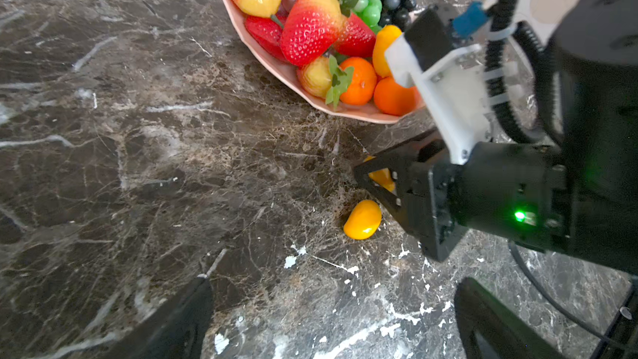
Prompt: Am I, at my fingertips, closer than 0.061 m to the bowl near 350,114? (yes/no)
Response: No

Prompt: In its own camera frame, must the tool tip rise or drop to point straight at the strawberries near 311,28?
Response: Up

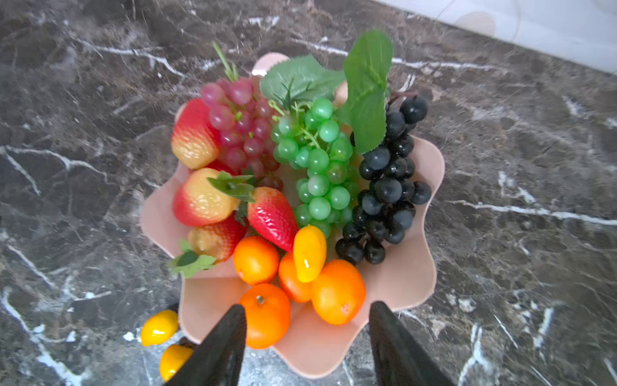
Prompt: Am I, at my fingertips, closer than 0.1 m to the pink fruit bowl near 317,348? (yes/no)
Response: Yes

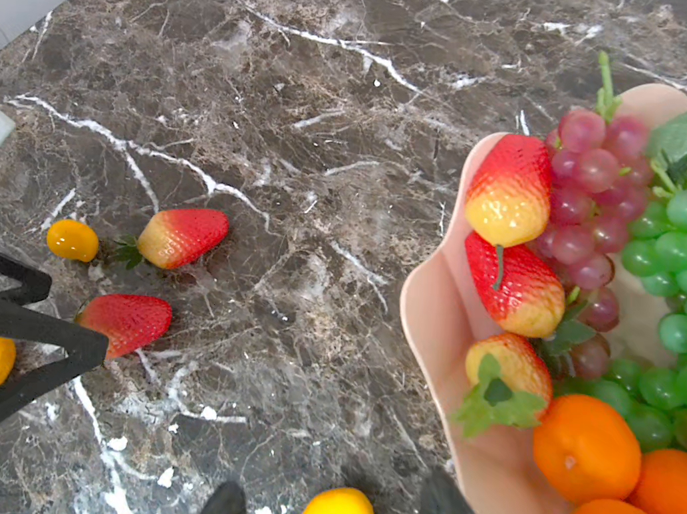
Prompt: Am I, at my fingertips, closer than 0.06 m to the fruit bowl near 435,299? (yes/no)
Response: No

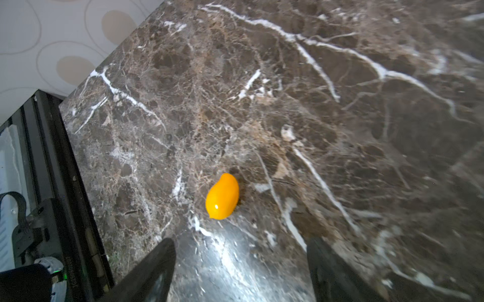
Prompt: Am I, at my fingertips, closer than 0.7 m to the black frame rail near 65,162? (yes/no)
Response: Yes

